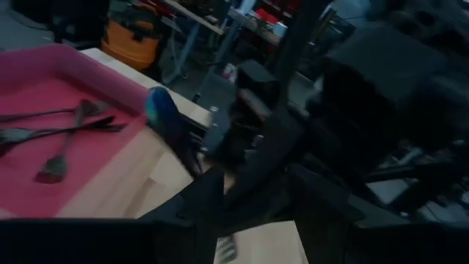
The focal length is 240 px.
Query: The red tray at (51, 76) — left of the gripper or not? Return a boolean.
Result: true
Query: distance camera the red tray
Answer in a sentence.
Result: The camera is 39.8 cm from the red tray.
